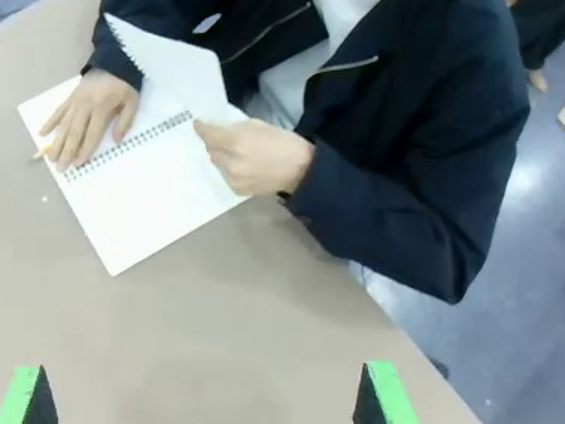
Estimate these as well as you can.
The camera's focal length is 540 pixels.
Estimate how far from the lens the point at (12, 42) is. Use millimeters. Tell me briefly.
The point at (12, 42) sits 707 mm from the camera.

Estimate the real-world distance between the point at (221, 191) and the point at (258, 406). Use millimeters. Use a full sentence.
The distance separating the point at (221, 191) and the point at (258, 406) is roughly 259 mm.

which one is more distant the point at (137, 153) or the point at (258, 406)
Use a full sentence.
Of the point at (137, 153) and the point at (258, 406), the more remote from the camera is the point at (137, 153).

